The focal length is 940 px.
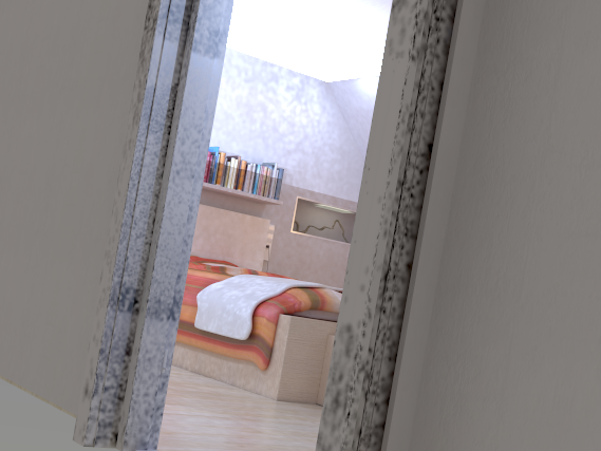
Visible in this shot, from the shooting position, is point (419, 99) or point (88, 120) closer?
point (419, 99)

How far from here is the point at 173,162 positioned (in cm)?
234

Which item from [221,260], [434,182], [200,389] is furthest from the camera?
[221,260]

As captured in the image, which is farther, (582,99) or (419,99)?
(419,99)

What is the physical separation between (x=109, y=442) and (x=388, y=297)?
101 centimetres

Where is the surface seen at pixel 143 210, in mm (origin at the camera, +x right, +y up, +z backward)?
(-391, 36, -2328)

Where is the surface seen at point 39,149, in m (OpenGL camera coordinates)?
(-0.93, 0.27, -3.34)

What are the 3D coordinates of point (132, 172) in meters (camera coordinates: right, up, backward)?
(-0.41, 0.13, -2.31)

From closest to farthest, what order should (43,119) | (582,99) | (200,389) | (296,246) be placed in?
(582,99) → (43,119) → (200,389) → (296,246)

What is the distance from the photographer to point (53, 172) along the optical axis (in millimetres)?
3197

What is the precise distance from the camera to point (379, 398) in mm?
1622

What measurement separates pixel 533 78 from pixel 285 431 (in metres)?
1.81

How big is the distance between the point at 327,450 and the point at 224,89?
586cm

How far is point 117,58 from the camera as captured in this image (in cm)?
293

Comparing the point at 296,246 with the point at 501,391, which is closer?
the point at 501,391

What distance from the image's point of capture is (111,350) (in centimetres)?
229

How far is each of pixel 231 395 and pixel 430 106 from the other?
93.0 inches

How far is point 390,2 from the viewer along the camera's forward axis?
239 inches

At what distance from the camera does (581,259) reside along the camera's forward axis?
4.65ft

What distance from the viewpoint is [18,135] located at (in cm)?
354

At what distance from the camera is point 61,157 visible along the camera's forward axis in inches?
124

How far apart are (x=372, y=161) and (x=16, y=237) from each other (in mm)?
2144

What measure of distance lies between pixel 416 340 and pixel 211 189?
5.48m
